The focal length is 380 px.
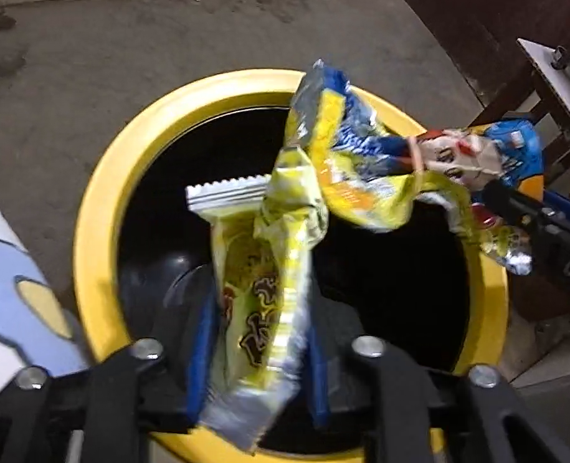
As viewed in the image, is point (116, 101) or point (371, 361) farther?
point (116, 101)

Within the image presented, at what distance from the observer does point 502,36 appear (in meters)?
1.12

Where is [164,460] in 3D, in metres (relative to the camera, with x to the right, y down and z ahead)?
(-0.046, 0.095, 0.131)

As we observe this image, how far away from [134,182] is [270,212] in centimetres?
11.8

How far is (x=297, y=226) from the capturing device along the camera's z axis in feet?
0.36

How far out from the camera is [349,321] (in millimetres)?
94

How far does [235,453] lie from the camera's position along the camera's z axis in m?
0.15

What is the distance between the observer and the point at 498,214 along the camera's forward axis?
0.597ft

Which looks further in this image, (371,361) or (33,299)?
(33,299)

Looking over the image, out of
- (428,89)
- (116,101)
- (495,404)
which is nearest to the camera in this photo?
(495,404)

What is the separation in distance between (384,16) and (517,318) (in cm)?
123.8

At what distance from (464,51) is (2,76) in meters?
1.60

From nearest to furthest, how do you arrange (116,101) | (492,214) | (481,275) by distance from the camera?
1. (492,214)
2. (481,275)
3. (116,101)

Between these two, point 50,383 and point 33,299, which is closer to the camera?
point 50,383

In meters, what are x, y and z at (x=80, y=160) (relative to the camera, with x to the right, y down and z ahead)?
(-0.420, -0.138, 0.699)

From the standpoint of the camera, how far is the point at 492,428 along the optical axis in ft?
0.18

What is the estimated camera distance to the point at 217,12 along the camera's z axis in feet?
3.43

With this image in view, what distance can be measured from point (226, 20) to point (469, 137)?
106.4 centimetres

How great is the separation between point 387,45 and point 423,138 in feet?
4.09

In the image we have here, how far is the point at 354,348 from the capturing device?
0.259ft

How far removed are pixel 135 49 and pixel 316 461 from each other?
3.321ft

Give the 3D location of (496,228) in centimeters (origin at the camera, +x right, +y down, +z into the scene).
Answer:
(12.1, 0.2, 19.6)

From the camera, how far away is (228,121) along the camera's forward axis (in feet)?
0.85
